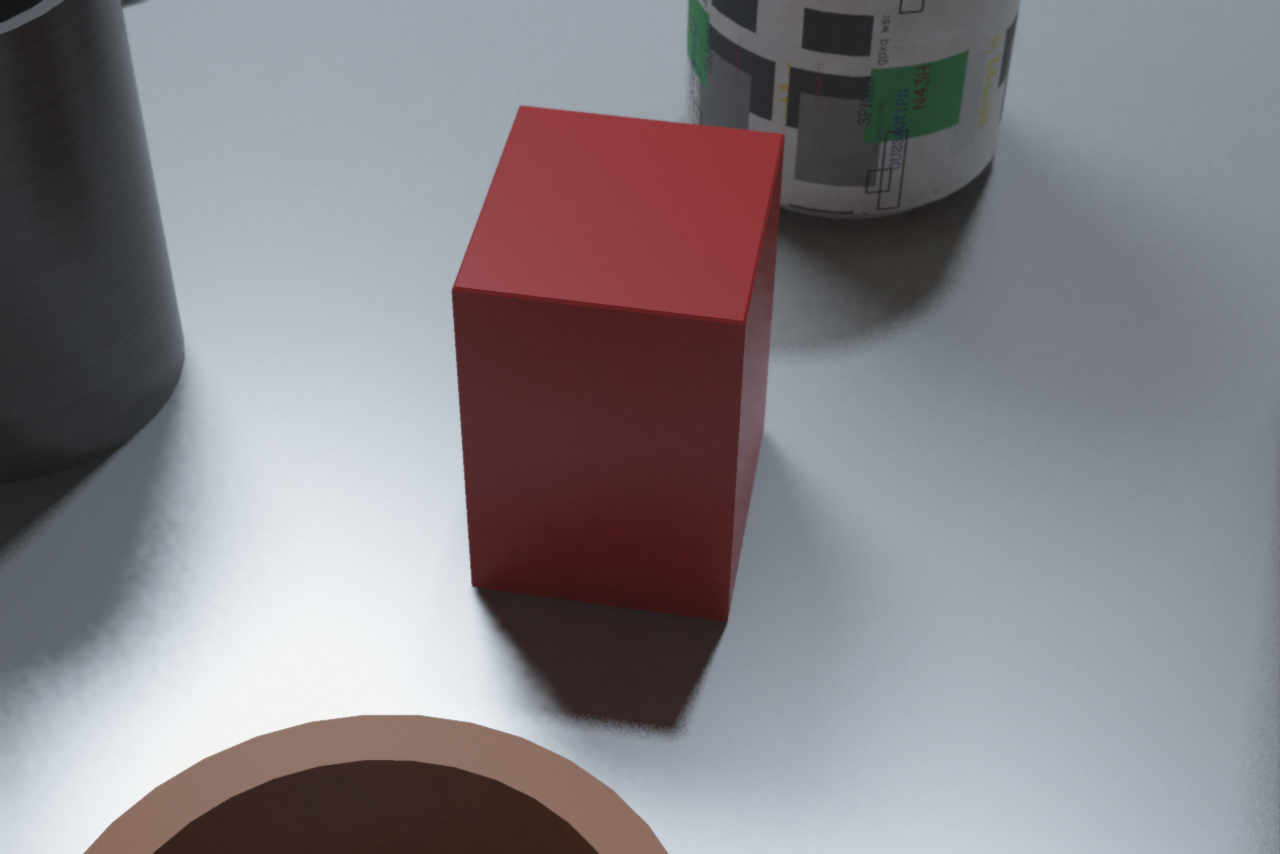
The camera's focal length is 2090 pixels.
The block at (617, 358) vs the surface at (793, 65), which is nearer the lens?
The block at (617, 358).
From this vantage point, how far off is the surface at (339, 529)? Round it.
About 16 in.
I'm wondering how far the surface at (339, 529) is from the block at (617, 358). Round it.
About 3 in.
